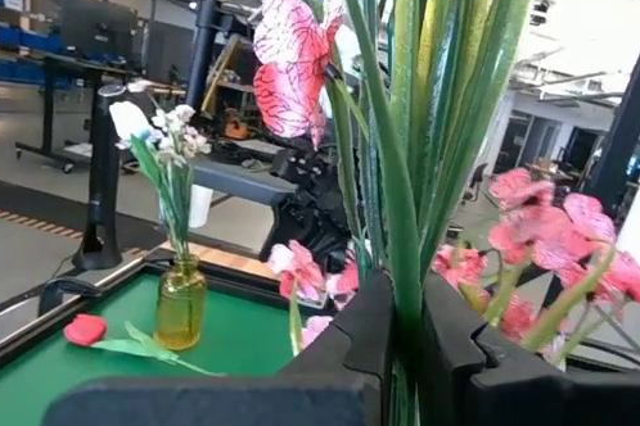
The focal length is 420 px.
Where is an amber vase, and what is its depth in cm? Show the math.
Pixel: (181, 291)
Opposite edges: (158, 300), (204, 305)
Size in pixels = √((204 − 158)² + (305 − 300)²) = 46 px
True size ≈ 6.0 cm
Distance from the camera = focal length × true size / size in pixels = 420 × 6.0 / 46 = 54.8 cm
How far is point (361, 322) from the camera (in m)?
0.075
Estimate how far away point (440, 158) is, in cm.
9.7
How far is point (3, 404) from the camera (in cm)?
43.0
